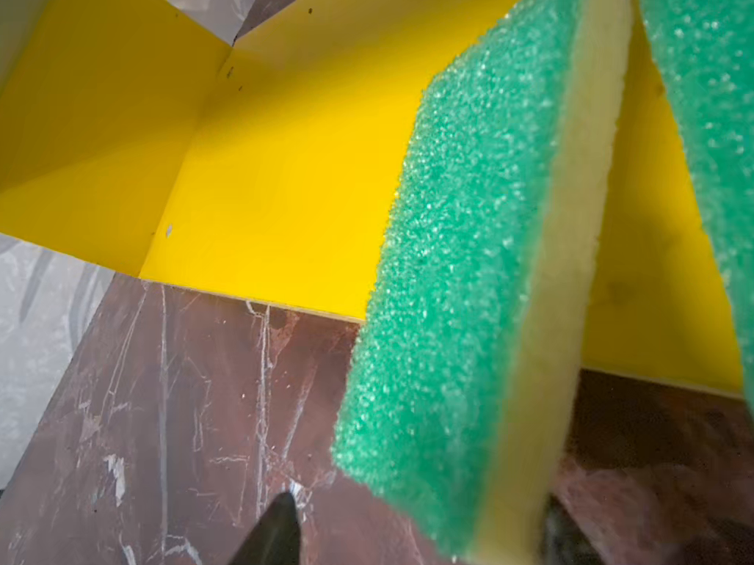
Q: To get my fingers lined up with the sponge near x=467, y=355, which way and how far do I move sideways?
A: Right: 1.3 cm.
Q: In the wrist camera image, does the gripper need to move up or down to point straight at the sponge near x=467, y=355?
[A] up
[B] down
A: A
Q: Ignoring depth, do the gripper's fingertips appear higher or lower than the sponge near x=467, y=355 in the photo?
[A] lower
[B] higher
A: A
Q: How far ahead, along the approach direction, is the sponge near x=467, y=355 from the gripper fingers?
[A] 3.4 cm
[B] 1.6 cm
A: B
